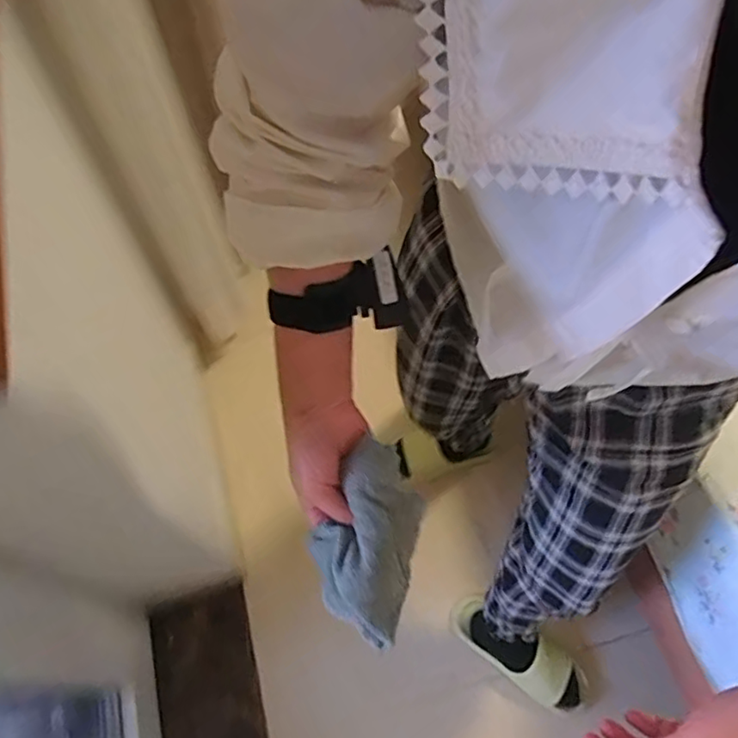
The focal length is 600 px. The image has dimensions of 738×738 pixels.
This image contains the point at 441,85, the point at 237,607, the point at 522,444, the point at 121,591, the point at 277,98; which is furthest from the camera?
the point at 522,444

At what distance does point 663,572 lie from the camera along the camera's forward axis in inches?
33.01

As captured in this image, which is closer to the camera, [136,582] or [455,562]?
[136,582]

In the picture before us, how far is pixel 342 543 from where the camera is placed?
425 millimetres

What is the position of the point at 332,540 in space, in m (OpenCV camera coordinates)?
(-0.026, 0.123, 0.429)

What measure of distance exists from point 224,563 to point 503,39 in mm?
1096

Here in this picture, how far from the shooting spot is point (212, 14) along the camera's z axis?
1.019 m

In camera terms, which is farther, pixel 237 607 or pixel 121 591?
pixel 237 607

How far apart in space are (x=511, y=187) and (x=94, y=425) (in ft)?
3.126

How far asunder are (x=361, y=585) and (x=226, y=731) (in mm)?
791

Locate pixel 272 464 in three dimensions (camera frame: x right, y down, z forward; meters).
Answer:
(-0.200, 0.196, 1.232)

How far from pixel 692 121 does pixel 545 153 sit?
0.047m

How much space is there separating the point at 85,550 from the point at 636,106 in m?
1.039

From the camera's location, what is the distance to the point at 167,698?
98.8 cm

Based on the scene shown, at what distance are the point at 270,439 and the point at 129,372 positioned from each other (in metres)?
0.318

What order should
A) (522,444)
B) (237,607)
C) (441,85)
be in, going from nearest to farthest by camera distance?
(441,85), (237,607), (522,444)

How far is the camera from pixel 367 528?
16.49 inches

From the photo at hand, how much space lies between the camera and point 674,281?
0.204 meters

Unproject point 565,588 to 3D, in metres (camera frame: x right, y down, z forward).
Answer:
(0.237, 0.265, 0.720)

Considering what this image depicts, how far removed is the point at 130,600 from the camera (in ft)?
3.315

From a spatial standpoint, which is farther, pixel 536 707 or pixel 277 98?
pixel 536 707

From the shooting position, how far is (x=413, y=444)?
120.7 cm

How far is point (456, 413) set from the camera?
0.748 metres
